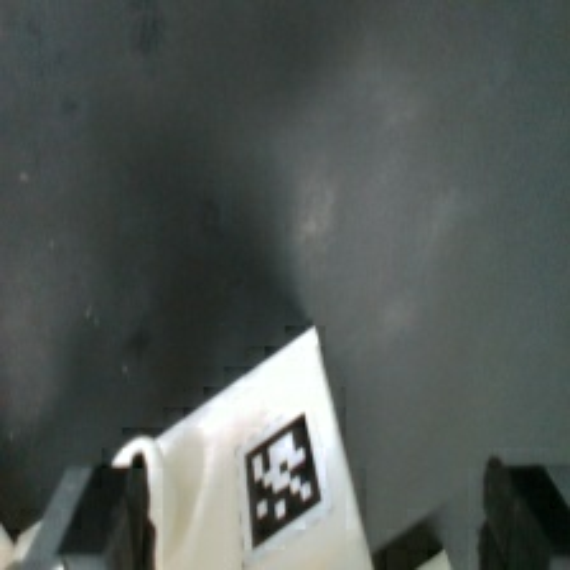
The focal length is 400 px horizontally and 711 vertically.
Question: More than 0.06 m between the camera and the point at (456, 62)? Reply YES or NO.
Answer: YES

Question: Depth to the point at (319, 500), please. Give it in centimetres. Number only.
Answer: 10.9

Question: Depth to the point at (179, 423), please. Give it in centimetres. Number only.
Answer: 14.2

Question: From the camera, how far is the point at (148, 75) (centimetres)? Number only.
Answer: 10.8

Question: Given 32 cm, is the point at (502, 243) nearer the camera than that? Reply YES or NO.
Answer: YES

